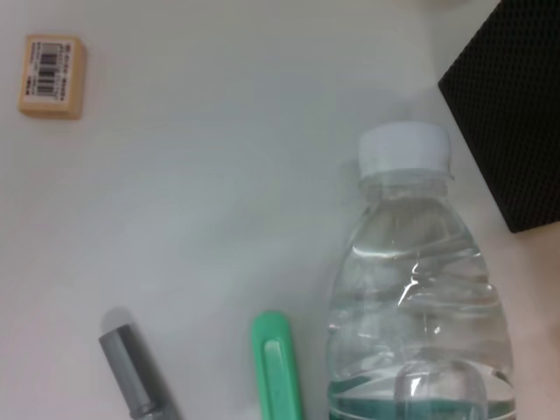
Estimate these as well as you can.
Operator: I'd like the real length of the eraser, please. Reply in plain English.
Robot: It measures roughly 0.034 m.
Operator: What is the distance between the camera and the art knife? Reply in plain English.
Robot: About 0.201 m from the camera.
